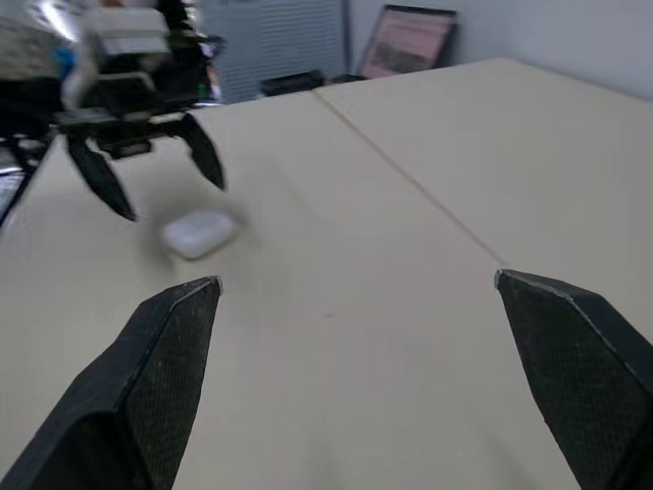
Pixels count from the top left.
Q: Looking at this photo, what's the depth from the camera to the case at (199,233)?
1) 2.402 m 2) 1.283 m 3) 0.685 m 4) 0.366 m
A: 4
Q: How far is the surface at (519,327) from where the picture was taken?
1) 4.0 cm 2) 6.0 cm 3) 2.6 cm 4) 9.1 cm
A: 4
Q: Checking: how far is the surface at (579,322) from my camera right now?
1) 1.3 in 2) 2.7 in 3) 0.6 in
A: 2
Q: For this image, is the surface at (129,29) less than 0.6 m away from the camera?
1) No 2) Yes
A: 2
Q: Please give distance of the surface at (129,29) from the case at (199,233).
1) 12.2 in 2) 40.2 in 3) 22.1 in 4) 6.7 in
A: 4
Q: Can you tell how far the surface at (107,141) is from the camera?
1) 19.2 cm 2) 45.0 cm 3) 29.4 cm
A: 3
